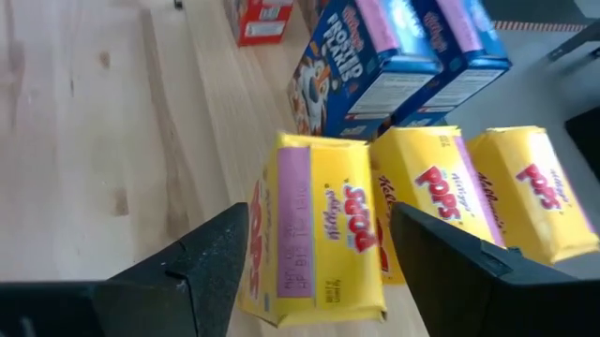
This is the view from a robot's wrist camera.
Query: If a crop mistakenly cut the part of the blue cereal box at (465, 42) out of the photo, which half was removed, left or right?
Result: Right.
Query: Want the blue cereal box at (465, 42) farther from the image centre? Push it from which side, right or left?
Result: Left.
